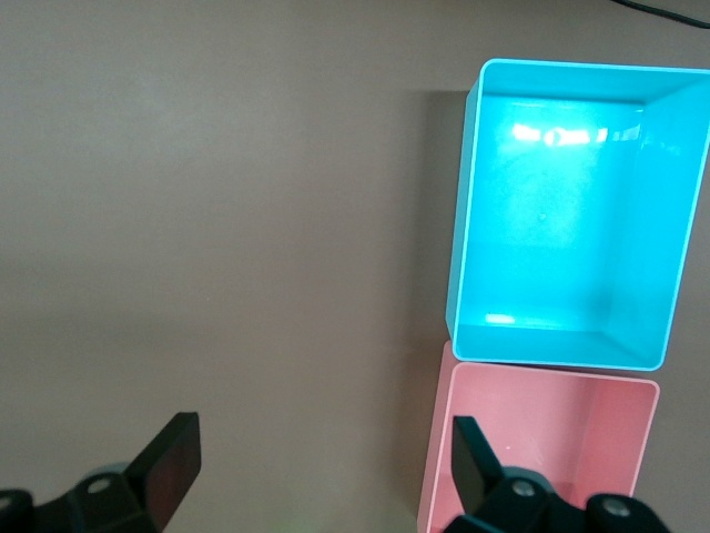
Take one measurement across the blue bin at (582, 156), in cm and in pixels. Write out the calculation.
Physical size ~ 32.1 cm
Opposite edges: (564, 364), (593, 64)
Size in the image = sqrt((593 - 564)**2 + (364 - 64)**2) = 301 px
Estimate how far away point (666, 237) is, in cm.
48.0
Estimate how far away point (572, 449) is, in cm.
61.2
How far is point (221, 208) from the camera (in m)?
0.557
